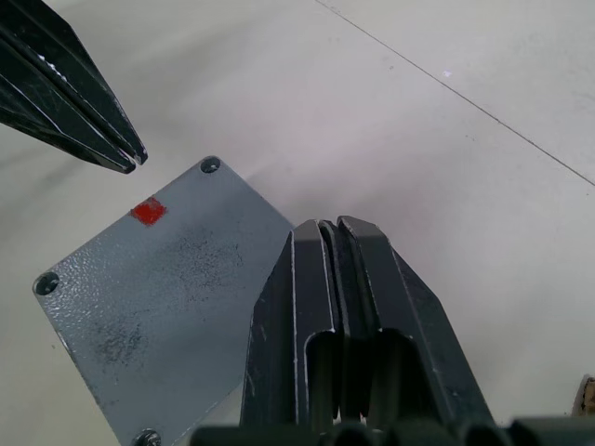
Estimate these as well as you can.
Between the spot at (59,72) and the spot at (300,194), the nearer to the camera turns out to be the spot at (59,72).
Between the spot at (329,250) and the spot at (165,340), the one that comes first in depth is the spot at (329,250).
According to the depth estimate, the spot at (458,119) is 22.4 centimeters from the camera.
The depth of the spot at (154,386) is 10.4 centimeters.
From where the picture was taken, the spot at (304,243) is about 7.5 centimeters away.
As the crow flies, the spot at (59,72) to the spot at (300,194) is 12.4 centimeters.
